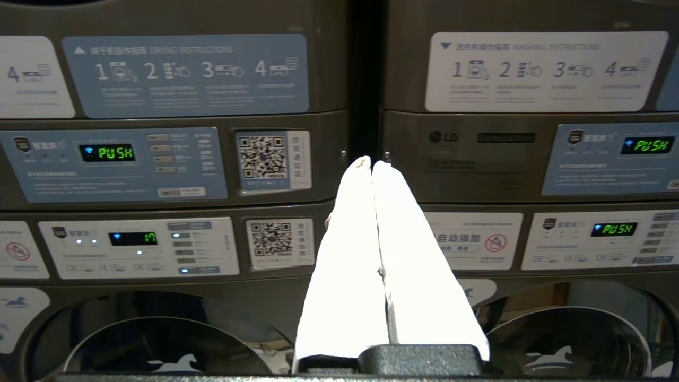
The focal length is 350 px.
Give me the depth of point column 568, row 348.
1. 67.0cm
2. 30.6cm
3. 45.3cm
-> 1
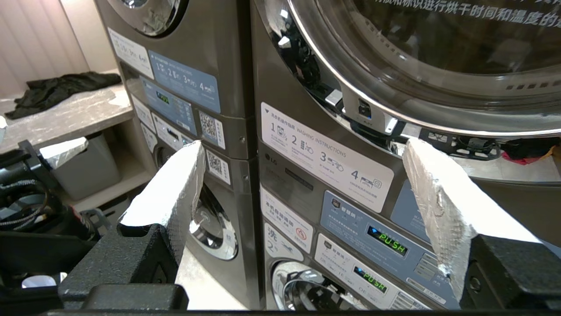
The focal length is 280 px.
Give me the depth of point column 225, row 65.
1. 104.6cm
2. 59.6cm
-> 2
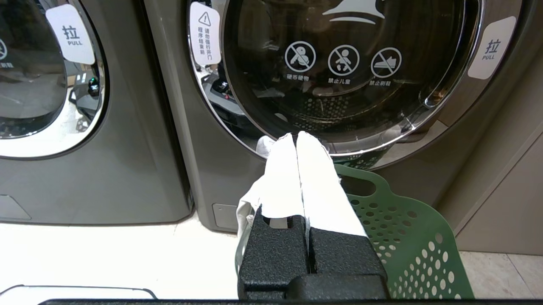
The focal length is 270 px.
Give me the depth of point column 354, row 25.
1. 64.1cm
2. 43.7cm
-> 2
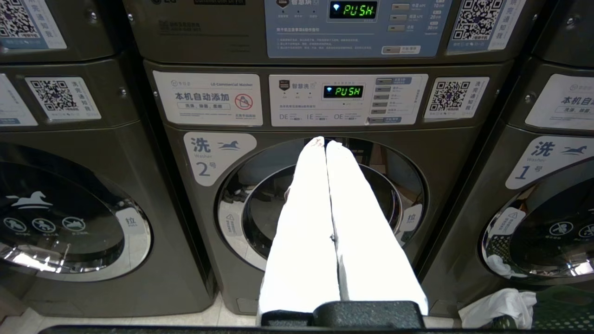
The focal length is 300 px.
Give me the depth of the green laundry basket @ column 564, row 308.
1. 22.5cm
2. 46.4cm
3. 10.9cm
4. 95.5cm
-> 4
